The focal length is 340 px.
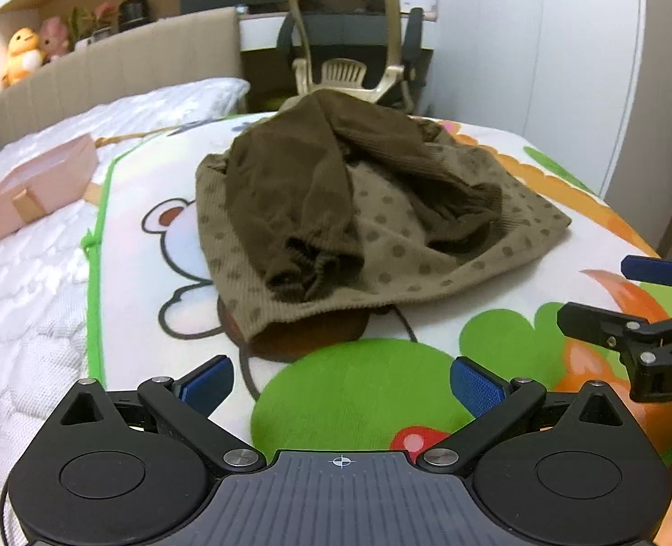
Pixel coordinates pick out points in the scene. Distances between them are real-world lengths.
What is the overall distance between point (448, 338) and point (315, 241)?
107 mm

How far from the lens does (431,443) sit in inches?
6.12

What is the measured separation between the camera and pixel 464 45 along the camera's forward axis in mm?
1149

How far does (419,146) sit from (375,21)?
1352mm

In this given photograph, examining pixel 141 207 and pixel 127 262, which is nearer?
pixel 127 262

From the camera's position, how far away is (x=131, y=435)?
0.059 metres

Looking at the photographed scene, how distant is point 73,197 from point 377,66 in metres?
1.237

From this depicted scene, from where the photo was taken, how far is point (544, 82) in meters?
0.779

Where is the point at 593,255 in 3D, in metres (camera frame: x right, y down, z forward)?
(0.262, -0.019, 0.273)

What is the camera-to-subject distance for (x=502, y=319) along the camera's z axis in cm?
21.9

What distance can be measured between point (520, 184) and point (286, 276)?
0.317 meters

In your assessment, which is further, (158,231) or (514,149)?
(514,149)

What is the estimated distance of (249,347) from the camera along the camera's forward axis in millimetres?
203

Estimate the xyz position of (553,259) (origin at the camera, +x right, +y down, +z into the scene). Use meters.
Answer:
(0.201, -0.013, 0.268)

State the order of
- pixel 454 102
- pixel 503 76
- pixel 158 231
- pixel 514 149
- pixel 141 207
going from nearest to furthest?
1. pixel 158 231
2. pixel 141 207
3. pixel 514 149
4. pixel 503 76
5. pixel 454 102

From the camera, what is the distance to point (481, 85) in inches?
44.21

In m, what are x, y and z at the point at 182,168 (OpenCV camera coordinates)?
(-0.210, -0.144, 0.418)

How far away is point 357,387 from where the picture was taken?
0.182 m

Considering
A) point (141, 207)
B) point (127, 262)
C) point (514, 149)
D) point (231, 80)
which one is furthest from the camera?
point (231, 80)

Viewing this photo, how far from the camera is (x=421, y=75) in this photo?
1.557m

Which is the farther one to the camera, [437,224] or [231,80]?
[231,80]

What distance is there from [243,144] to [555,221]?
348 millimetres

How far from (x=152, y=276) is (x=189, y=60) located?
4.568 feet
